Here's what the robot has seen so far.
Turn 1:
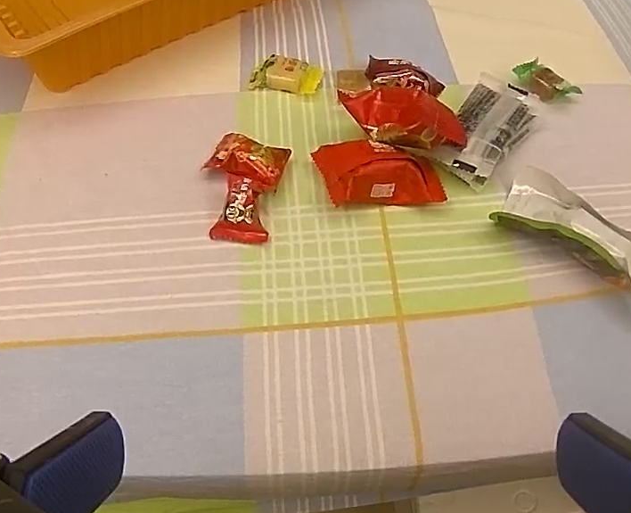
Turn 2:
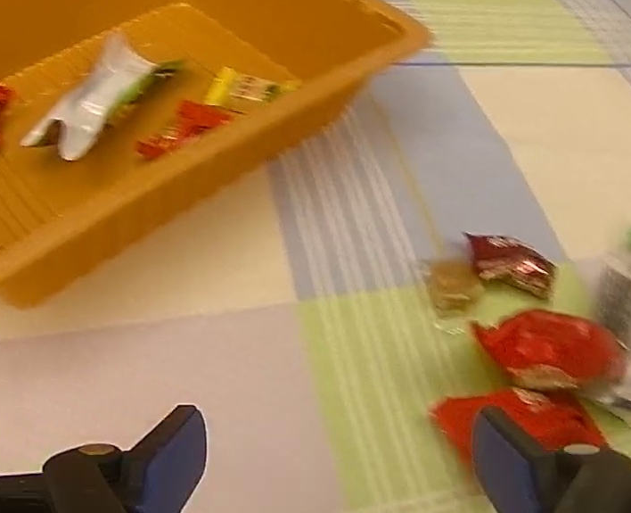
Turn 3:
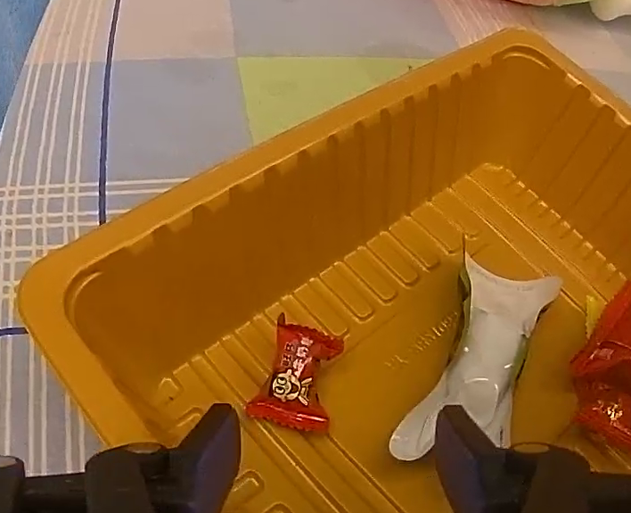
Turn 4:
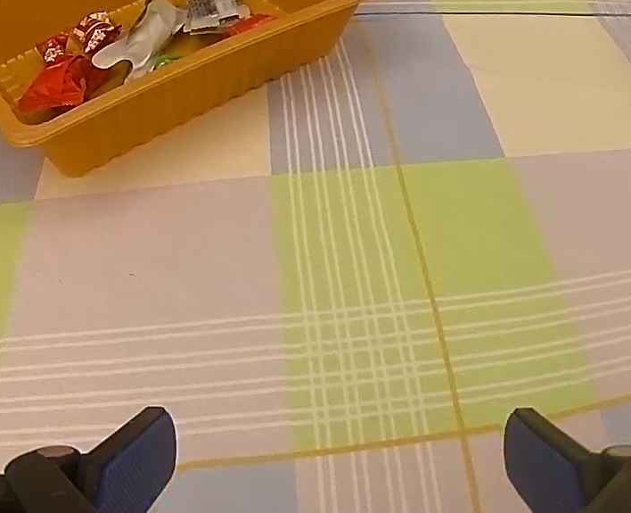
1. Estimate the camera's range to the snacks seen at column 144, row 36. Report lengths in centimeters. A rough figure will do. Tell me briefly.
Somewhere near 44 cm.
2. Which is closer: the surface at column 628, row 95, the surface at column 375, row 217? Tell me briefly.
The closer one is the surface at column 375, row 217.
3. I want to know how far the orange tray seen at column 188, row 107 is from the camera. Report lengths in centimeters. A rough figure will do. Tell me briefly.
I'd estimate 41 cm.
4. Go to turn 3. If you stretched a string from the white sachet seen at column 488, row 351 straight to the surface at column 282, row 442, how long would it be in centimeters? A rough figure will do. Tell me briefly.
It's about 9 cm.
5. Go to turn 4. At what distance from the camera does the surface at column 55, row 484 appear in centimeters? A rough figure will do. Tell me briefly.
The depth is 9 cm.
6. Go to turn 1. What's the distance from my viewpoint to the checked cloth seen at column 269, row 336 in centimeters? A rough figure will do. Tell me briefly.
32 cm from the camera.
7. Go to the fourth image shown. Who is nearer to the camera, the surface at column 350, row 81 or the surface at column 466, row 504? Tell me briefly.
The surface at column 466, row 504 sits closer.
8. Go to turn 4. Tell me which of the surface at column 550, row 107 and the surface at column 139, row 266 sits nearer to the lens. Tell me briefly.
That's the surface at column 139, row 266.
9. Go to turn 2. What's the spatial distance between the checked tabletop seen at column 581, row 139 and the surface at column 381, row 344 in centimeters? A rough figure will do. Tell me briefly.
Approximately 22 cm.
